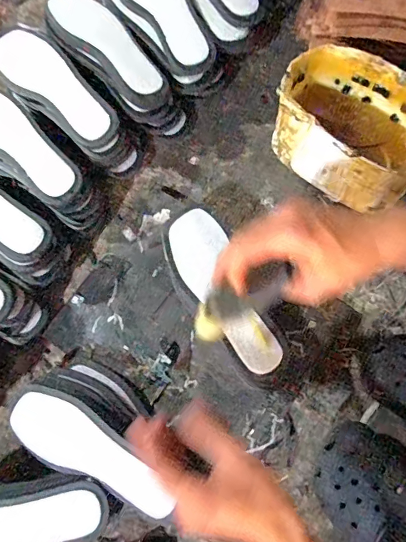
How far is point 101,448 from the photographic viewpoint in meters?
0.465

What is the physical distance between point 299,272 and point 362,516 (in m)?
0.308

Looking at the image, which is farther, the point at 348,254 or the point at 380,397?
the point at 380,397

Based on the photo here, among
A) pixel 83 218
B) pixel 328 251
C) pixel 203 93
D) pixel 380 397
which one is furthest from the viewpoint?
pixel 203 93

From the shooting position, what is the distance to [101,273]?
0.601 meters

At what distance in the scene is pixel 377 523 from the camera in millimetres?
454

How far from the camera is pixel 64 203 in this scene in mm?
558

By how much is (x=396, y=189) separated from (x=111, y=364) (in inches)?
16.39

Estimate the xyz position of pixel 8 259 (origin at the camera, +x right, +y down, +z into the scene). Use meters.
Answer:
(-0.248, -0.014, 0.534)

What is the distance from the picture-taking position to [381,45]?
23.74 inches

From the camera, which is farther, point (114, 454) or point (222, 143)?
point (222, 143)

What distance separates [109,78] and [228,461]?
51.0 cm

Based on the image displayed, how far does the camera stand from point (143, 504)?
0.454m

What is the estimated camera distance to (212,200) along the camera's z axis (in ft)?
2.084

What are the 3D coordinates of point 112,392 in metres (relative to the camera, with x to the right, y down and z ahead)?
(-0.117, 0.157, 0.539)

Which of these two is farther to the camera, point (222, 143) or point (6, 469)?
point (222, 143)

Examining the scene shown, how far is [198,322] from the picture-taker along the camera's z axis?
361 mm

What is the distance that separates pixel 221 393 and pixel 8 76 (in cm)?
52.6

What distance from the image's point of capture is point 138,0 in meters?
0.619

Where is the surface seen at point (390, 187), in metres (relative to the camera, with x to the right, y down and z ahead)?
(0.220, -0.098, 0.507)

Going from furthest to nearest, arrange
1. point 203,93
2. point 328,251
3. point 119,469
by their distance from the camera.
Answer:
point 203,93 > point 119,469 > point 328,251

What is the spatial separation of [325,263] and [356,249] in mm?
26

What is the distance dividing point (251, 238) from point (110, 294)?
30.5 cm
